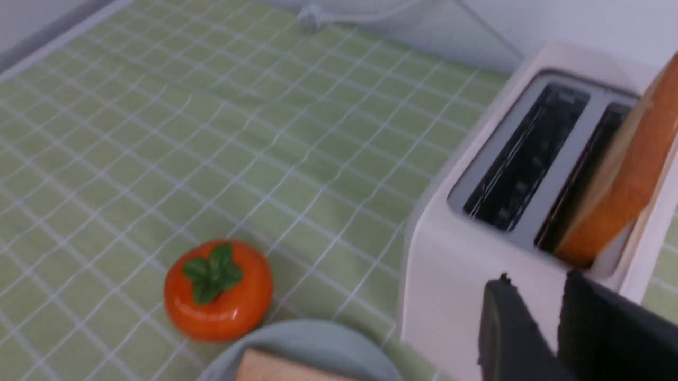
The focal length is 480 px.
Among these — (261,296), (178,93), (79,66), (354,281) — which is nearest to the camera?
(261,296)

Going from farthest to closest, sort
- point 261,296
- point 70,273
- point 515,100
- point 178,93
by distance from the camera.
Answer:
1. point 178,93
2. point 70,273
3. point 261,296
4. point 515,100

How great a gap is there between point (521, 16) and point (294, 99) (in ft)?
0.963

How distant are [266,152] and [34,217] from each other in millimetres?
269

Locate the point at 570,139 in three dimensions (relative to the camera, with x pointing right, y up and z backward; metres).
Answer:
(0.143, 0.038, -0.312)

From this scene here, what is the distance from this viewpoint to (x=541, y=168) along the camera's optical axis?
305 mm

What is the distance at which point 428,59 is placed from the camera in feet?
2.143

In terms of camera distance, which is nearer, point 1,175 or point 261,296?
point 261,296

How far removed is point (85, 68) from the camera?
2.389 ft

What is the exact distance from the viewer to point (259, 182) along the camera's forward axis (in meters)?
0.541

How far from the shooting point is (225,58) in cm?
70.7

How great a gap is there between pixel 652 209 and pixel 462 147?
112 millimetres

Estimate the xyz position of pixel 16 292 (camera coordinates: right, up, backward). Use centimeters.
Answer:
(-33.3, -9.3, -48.2)

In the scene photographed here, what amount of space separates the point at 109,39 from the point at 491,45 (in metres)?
0.593

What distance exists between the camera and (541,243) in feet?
0.876

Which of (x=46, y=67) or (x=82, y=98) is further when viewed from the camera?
(x=46, y=67)

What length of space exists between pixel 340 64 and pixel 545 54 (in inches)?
13.86

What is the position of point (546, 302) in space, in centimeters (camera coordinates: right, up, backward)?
(10.1, -5.3, -24.7)

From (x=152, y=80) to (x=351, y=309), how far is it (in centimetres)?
46.9

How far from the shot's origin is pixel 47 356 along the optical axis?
433mm

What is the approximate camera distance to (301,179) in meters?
0.538

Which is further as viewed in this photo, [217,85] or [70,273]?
[217,85]

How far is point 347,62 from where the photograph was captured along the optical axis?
0.666 m
